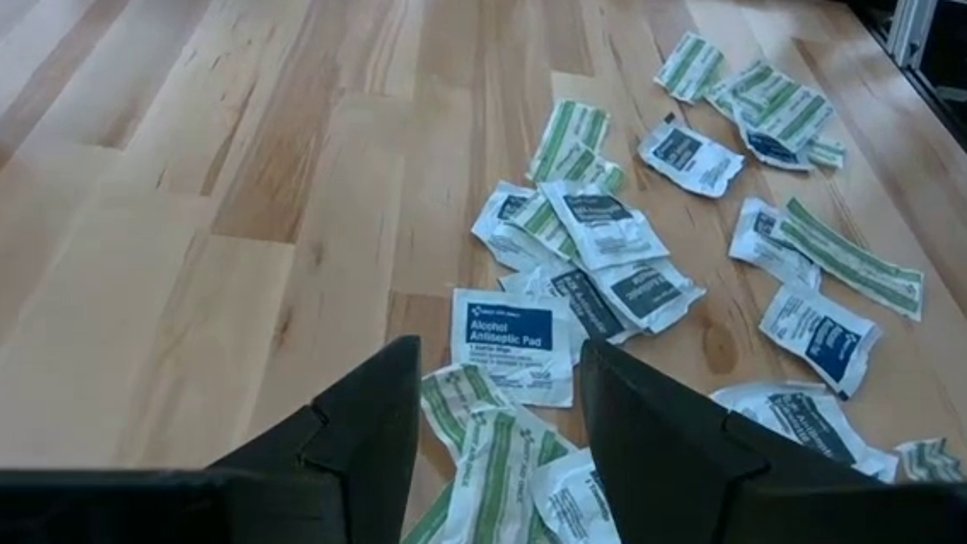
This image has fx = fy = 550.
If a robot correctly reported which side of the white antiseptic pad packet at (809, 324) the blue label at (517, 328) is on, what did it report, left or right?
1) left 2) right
1
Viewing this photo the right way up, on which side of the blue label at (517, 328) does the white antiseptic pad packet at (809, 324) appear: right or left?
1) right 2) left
1
